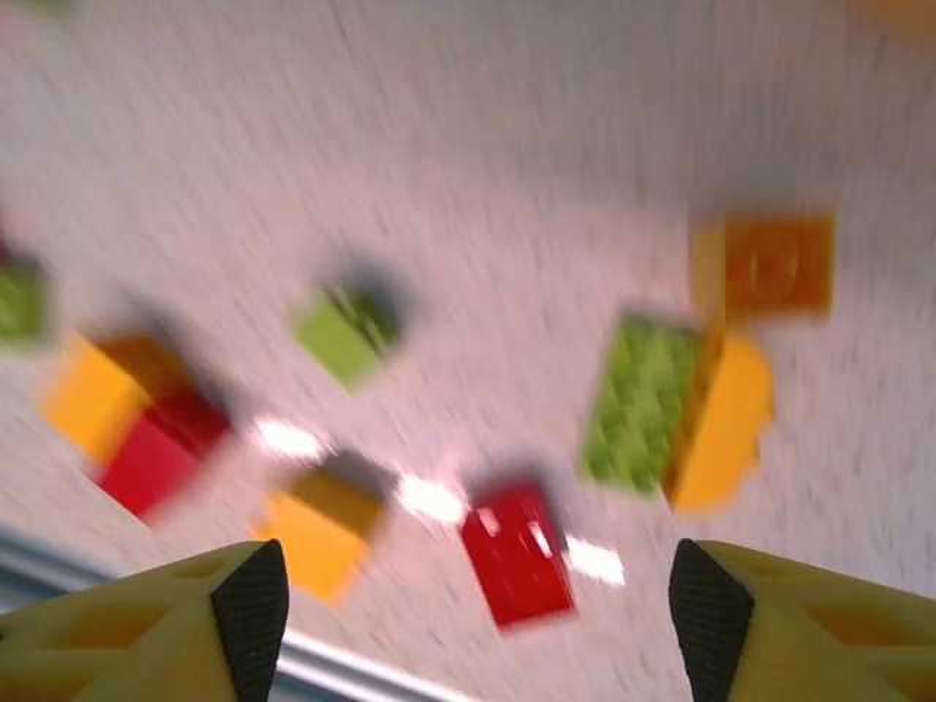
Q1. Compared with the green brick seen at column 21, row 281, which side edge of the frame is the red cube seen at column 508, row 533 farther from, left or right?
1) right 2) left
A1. 2

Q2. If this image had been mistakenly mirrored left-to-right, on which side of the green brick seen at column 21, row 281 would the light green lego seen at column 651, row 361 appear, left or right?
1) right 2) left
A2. 2

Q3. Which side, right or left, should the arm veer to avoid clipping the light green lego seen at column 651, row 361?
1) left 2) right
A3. 1

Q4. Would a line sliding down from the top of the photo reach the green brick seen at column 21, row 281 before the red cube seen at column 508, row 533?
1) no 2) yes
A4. 2

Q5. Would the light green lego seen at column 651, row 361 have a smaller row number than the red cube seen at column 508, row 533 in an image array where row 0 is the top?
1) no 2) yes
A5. 2

